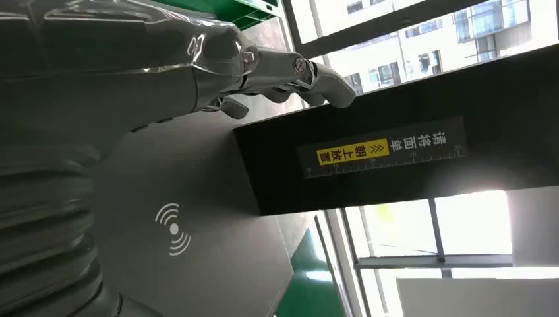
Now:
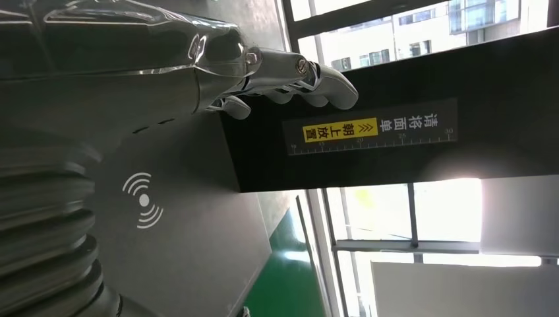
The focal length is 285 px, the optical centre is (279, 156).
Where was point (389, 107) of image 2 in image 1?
[397, 127]
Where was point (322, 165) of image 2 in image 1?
[337, 186]
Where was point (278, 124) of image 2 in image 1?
[293, 149]
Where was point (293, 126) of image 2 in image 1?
[307, 151]
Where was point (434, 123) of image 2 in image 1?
[443, 141]
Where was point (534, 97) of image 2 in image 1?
[539, 110]
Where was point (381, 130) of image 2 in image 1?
[392, 150]
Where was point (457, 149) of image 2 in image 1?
[468, 164]
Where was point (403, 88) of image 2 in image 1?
[409, 109]
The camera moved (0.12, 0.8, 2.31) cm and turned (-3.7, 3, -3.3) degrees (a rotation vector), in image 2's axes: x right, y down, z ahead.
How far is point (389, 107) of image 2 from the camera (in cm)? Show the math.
Match in image 1: (397, 127)
Lens distortion: small
Corrected for the turn = (397, 127) rotated by (3.7, -3, 3.3) degrees = (383, 115)
Parallax in y = 115 - 107 = 8 px, too small to triangulate
Depth by eye ≈ 35.4 cm
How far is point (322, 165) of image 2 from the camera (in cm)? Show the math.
Match in image 1: (337, 186)
Lens distortion: small
Corrected for the turn = (337, 186) rotated by (3.7, -3, 3.3) degrees = (320, 170)
Parallax in y = 170 - 165 = 5 px, too small to triangulate
Depth by eye ≈ 40.8 cm
